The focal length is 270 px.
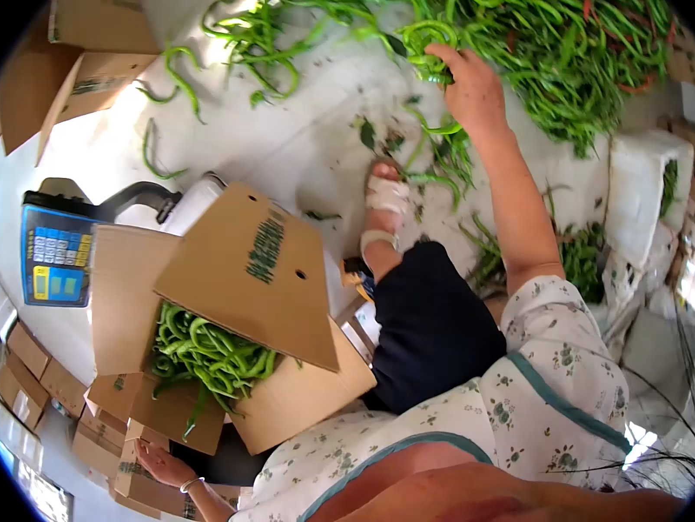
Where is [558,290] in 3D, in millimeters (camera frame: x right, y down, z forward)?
(202, 28, 196)

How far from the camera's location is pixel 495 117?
0.225 m

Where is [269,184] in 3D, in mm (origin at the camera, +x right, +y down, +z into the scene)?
(-160, -157, 515)

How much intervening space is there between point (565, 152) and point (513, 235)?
0.565m

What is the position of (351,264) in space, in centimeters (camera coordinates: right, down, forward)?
(1.0, 0.8, 62.9)

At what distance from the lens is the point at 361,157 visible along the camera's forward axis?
514 mm

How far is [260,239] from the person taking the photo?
1.076 ft

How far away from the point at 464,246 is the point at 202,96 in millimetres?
713

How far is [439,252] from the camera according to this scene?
312 millimetres

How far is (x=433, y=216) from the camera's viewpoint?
23.96 inches

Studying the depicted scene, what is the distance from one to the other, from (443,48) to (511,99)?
393 mm

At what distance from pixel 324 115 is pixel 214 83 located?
0.236m

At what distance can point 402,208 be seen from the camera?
1.764 ft

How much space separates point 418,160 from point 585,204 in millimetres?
656

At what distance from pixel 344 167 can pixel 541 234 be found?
0.394 metres

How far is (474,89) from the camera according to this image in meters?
0.215

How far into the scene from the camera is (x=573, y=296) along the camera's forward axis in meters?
0.185

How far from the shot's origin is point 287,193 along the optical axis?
0.534 meters
